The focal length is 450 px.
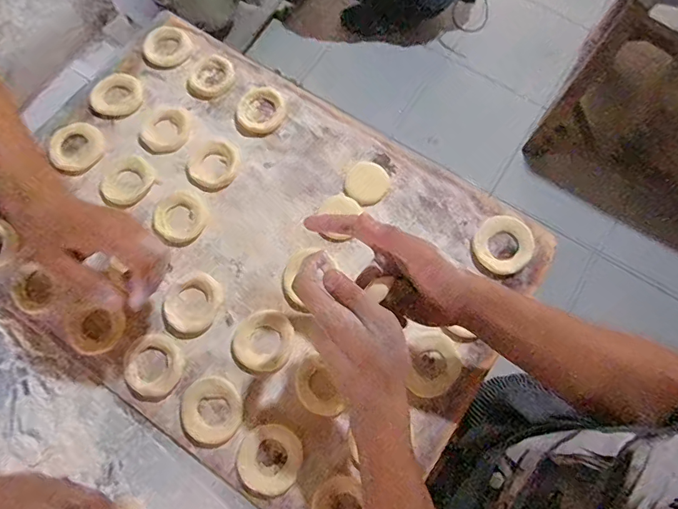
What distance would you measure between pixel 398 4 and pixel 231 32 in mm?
610

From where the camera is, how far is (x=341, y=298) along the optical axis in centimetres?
36.8

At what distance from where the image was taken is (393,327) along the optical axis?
1.210 ft

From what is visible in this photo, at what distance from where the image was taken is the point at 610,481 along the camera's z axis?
0.946 feet

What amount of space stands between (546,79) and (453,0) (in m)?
0.449

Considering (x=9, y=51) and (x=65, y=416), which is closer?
(x=65, y=416)

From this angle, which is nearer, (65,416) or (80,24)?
(65,416)

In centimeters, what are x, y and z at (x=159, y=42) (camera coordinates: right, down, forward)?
(-24.5, -28.9, 62.8)

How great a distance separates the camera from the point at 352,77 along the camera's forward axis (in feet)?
6.129

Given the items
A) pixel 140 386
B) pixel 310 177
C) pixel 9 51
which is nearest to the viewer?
pixel 140 386

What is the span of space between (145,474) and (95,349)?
148mm

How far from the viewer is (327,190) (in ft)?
1.847

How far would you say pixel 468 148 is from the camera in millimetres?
1942

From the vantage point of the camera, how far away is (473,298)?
1.262 ft

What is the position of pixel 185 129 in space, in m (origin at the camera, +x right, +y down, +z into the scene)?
(-0.197, -0.161, 0.592)

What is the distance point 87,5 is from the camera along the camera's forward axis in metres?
1.616

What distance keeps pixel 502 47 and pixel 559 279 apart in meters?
0.878

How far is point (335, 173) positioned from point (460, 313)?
258 mm

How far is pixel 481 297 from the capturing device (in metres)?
0.384

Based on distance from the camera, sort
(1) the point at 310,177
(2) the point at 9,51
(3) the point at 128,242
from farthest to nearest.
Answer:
(2) the point at 9,51, (1) the point at 310,177, (3) the point at 128,242

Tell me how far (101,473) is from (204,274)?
0.234 meters

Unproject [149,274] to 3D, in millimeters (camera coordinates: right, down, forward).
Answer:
(-179, 19, 437)

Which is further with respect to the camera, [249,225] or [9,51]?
[9,51]
